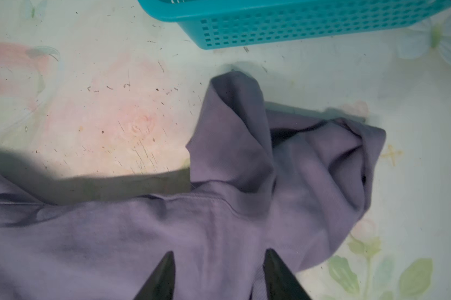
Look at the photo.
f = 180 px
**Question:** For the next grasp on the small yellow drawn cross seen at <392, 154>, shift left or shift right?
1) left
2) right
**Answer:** 2) right

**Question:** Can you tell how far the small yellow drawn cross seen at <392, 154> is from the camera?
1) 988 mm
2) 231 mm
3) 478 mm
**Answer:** 2) 231 mm

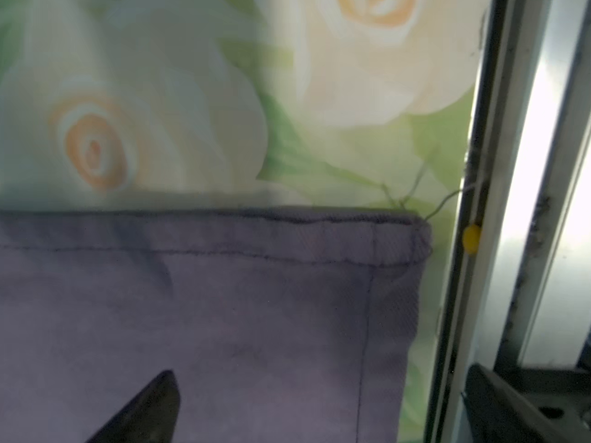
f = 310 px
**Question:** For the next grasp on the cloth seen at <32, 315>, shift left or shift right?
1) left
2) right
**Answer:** 1) left

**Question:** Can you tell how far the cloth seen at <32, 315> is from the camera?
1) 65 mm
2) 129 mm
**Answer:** 2) 129 mm

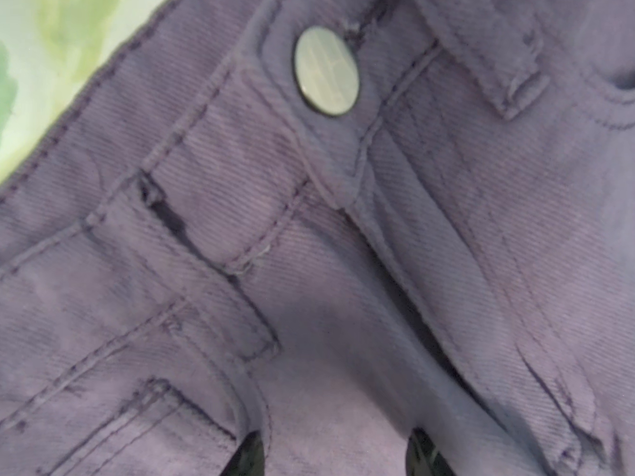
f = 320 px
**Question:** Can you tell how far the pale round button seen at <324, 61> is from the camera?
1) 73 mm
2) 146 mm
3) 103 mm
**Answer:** 1) 73 mm

